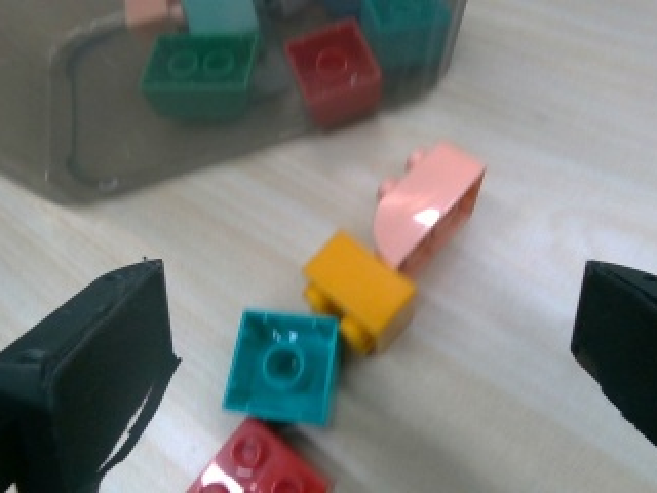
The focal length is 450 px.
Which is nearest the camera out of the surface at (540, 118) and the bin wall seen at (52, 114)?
the bin wall seen at (52, 114)
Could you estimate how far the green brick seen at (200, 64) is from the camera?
5.8 inches
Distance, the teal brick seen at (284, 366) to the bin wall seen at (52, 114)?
4.4 inches
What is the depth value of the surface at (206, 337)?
6.6 inches
